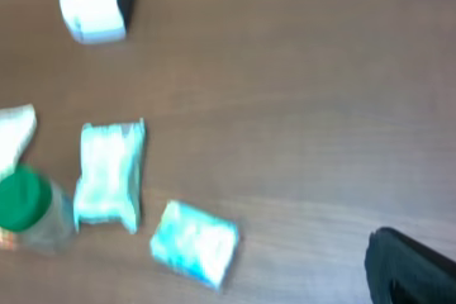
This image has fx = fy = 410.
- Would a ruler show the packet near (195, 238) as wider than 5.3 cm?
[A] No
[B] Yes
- B
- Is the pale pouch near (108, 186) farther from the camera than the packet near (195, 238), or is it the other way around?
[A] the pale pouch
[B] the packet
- A
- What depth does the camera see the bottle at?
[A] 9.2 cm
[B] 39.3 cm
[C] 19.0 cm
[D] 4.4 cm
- B
